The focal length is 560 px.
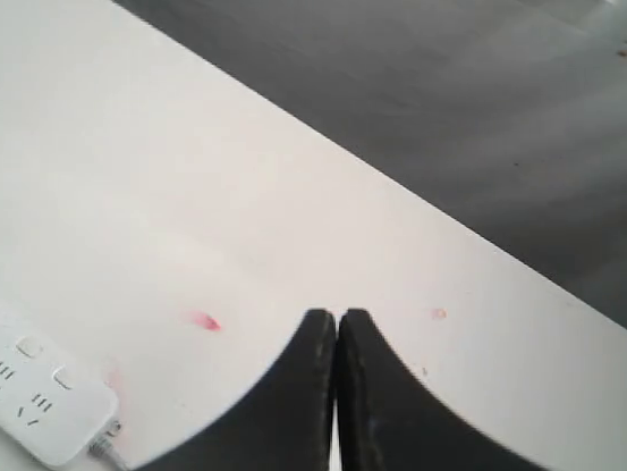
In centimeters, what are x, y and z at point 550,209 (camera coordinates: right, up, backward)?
(41.9, 4.6, -98.1)

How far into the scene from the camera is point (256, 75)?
1.089 meters

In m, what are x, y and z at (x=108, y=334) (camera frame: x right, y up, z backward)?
(-0.191, -0.092, -0.533)

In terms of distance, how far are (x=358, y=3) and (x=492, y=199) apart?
0.426m

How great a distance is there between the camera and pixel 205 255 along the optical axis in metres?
0.598

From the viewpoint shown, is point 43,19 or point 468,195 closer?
point 43,19

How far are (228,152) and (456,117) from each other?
17.84 inches

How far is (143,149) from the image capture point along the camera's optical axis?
65.1 centimetres

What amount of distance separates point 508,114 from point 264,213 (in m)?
0.482

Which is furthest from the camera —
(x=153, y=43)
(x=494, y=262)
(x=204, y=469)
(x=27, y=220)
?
(x=153, y=43)

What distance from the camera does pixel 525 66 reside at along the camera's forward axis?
0.826 m

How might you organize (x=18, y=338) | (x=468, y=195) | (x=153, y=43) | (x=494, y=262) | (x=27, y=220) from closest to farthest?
(x=18, y=338), (x=27, y=220), (x=494, y=262), (x=153, y=43), (x=468, y=195)

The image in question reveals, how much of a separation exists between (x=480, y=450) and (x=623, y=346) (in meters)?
0.702

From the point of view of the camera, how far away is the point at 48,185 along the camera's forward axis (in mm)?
598

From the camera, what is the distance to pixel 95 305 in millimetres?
544

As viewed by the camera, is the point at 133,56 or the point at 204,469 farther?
the point at 133,56

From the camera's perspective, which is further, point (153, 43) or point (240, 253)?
point (153, 43)

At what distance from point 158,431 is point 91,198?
0.836 ft

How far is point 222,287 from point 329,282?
11.6cm

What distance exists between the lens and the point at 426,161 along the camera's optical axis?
1.053m

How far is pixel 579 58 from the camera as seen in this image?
2.551 ft

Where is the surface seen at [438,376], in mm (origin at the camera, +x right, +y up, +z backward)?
(131, -148, -589)

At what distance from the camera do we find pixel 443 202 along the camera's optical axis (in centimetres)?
110.4
